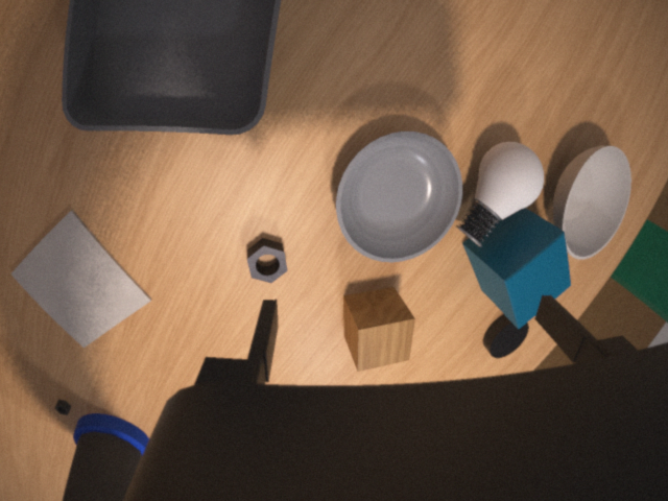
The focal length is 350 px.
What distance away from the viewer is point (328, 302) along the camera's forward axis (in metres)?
0.279

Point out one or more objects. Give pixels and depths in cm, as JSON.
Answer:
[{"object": "tile", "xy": [79, 281], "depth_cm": 21.7}, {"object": "nut", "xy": [270, 269], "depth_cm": 24.6}, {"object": "bowl", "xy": [399, 196], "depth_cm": 24.6}, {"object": "cap", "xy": [503, 337], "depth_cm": 33.5}, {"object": "cube", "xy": [377, 328], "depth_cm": 24.5}, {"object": "bulb", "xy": [502, 187], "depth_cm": 22.1}]

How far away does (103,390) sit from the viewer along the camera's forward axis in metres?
0.272

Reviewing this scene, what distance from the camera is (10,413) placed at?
0.261 meters

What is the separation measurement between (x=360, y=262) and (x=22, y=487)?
67.8cm

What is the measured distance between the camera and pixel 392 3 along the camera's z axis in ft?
0.613

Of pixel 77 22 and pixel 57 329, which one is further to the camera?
pixel 57 329

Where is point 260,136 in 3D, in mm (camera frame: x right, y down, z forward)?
(-45, -71, 209)

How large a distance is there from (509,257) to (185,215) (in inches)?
9.13

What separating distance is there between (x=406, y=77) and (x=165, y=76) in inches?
5.98

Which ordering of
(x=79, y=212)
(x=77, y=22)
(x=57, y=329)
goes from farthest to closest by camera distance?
(x=57, y=329) > (x=79, y=212) > (x=77, y=22)

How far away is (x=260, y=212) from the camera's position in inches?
9.14

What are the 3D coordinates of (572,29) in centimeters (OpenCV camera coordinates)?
(20.8, -18.8, 21.5)

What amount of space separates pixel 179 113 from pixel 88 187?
81 millimetres

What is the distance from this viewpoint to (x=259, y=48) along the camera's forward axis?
7.15 inches

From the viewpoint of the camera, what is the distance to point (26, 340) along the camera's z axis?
228 mm

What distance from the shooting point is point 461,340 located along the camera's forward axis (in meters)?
0.342

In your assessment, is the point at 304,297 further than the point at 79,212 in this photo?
Yes
